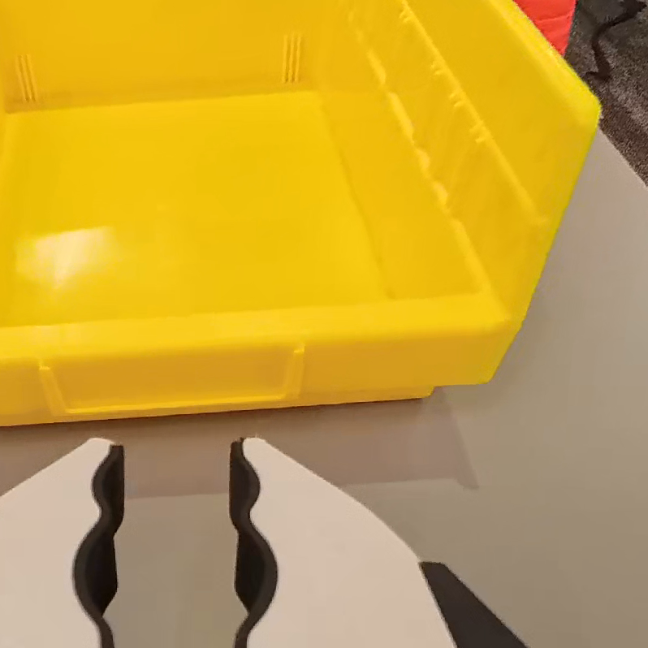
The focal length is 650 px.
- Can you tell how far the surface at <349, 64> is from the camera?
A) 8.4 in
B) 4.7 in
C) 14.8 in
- C)
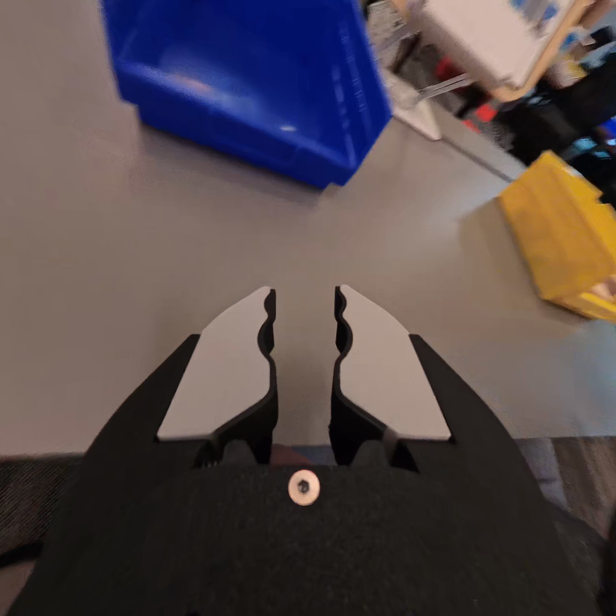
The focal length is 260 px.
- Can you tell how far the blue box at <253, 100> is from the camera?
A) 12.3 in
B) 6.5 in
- A)
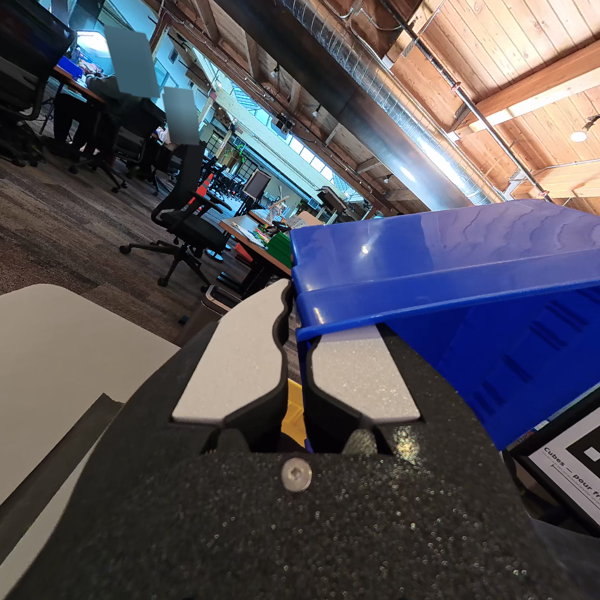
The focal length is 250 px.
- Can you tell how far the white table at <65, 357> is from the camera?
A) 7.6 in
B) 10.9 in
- B)
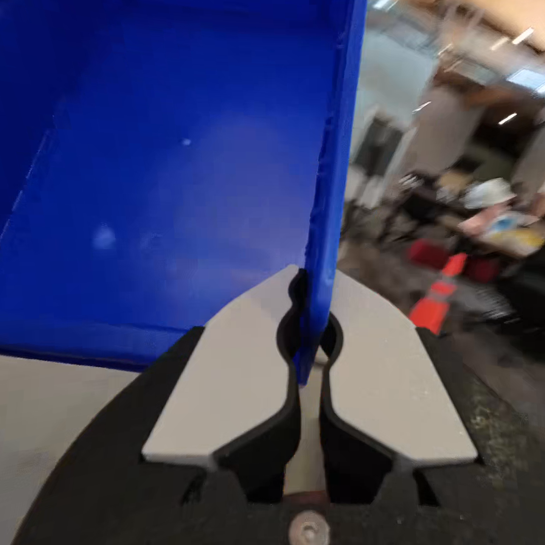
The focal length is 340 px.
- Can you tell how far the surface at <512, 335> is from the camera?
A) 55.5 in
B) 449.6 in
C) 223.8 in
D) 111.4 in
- D)
